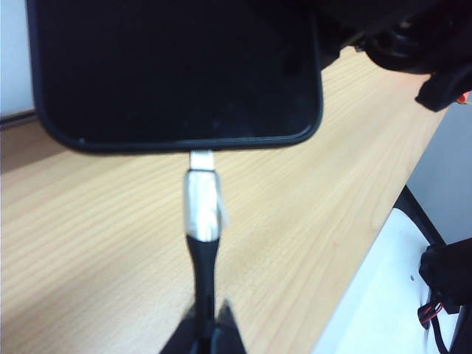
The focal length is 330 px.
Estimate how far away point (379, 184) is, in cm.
36.6
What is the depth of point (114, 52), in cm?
7.9
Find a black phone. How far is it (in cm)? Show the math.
Position in the image: (135, 75)
Opposite edges: (32, 76), (319, 76)
Apparent size = 319 - 32 = 287 px
Actual size ≈ 7.3 cm
Depth = focal length * actual size / apparent size = 330 * 7.3 / 287 = 8.4 cm
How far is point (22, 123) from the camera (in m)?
0.161
